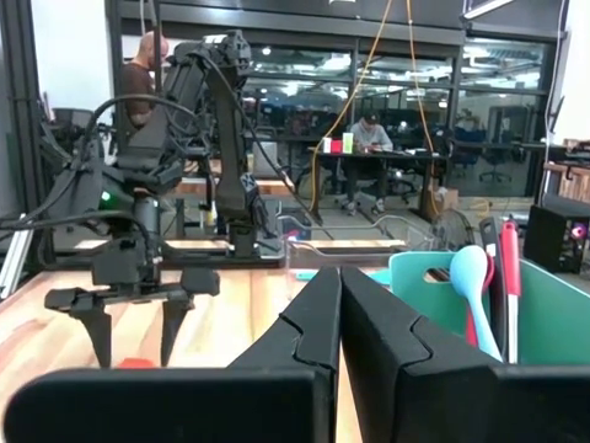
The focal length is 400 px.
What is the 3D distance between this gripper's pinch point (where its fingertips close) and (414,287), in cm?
44.3

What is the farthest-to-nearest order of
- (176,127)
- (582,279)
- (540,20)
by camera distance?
(540,20)
(582,279)
(176,127)

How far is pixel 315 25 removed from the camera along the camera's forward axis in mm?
4306

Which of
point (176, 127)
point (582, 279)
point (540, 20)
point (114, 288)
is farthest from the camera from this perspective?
point (540, 20)

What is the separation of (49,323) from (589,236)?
3781mm

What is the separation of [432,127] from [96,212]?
473.5cm

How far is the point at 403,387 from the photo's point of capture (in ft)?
0.20

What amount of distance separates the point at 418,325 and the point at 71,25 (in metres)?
4.25

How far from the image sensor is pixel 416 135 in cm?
465.8

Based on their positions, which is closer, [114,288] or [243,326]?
[114,288]

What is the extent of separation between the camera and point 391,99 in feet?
14.97

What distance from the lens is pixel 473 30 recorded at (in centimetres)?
442.5

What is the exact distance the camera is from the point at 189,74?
557 mm

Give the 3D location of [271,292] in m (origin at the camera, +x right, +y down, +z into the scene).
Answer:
(-0.040, 0.119, 0.679)

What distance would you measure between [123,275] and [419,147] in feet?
15.31

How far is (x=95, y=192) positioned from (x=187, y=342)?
0.22m

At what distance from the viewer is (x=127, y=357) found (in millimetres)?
483

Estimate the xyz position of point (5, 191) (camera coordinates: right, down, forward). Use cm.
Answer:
(-253.1, -26.5, 356.8)

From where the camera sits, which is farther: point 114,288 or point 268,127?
point 268,127

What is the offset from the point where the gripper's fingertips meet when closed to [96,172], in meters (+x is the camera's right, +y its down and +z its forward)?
(-0.225, -0.070, 0.322)

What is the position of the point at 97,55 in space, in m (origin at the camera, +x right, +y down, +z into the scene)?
(-1.709, -1.435, 3.511)

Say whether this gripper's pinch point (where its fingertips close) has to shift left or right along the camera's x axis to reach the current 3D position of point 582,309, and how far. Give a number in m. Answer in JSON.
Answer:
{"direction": "right", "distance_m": 0.284}

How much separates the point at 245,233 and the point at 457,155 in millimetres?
4520

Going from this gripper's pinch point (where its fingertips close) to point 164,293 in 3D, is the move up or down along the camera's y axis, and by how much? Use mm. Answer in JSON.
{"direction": "down", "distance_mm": 62}

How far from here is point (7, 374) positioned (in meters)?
0.45

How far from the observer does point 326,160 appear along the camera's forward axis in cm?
453.7

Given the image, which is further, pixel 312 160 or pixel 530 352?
pixel 312 160
